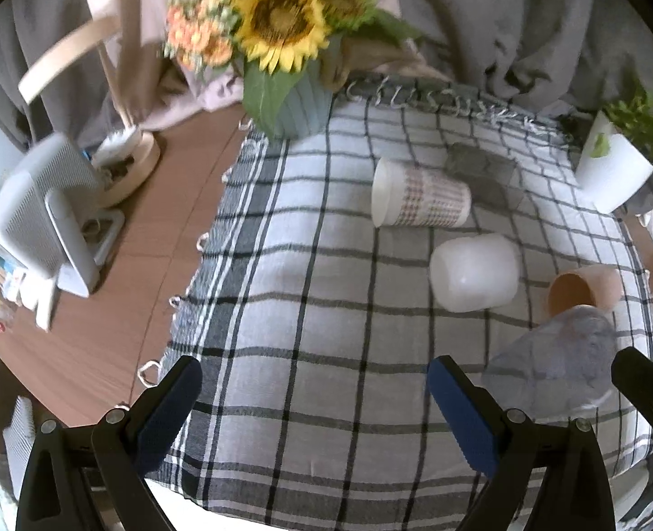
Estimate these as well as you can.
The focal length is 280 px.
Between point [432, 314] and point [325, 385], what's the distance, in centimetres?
About 11.9 cm
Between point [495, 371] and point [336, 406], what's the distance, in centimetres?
About 15.4 cm
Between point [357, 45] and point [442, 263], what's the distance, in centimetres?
About 39.8 cm
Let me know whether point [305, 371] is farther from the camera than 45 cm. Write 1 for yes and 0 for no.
0
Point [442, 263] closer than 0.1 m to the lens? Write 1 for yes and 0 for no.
0
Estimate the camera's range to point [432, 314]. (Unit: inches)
About 9.8 in
